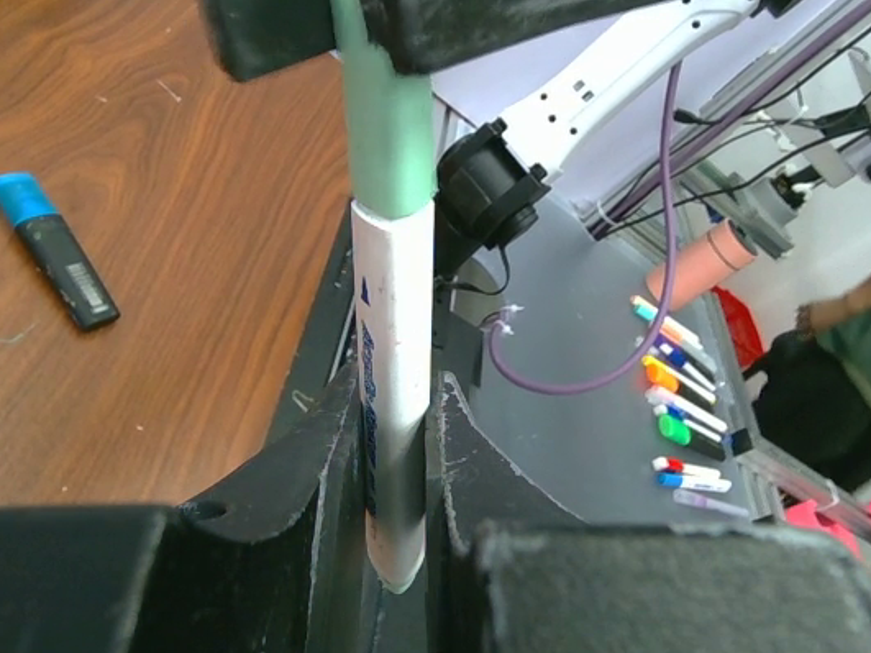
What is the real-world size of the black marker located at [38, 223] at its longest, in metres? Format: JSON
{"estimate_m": 0.107}
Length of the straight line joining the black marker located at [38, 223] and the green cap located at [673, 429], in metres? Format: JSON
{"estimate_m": 0.607}
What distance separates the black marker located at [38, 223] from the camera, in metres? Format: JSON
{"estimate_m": 0.366}
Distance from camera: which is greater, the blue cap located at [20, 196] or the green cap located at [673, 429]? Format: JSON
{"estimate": "green cap"}
